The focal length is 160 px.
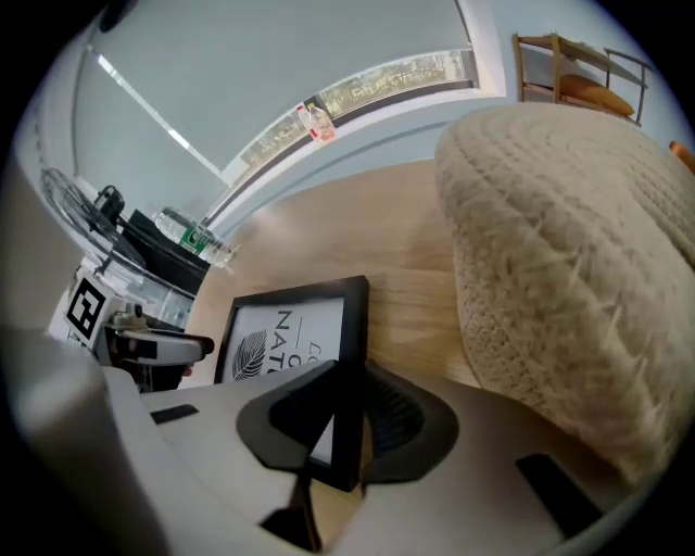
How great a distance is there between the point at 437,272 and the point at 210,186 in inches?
73.64

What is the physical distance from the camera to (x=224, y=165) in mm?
961

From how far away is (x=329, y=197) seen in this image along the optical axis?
0.801ft

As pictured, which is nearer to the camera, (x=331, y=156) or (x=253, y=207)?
(x=331, y=156)

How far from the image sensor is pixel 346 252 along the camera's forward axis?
16.6cm

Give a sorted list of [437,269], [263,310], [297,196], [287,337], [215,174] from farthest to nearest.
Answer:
[215,174] → [297,196] → [263,310] → [287,337] → [437,269]

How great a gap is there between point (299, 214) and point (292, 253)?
0.093m

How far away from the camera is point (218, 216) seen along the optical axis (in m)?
1.324

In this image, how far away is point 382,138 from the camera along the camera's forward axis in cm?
69.1

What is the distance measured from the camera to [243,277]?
0.850ft

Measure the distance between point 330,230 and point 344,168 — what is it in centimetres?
88.6

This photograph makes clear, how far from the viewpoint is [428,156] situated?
2.472 feet

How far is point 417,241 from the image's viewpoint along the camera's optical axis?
0.134 metres

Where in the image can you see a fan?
(60,190)

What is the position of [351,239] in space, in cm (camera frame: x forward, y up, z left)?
(17.3, 4.5, -0.1)

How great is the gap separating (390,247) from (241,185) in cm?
168.8

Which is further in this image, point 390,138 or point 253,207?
point 253,207

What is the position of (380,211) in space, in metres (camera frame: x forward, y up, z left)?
(0.173, 0.078, -0.034)
